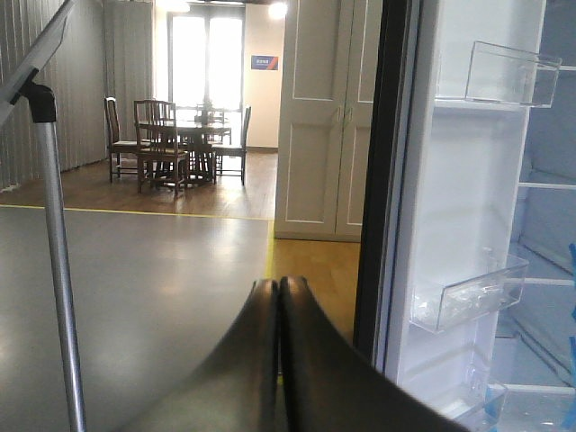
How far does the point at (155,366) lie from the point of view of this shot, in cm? I'd estimate 181.9 cm.
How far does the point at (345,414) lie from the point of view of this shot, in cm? I'd estimate 6.0 cm.
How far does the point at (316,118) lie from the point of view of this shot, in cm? I'd estimate 348.0 cm.
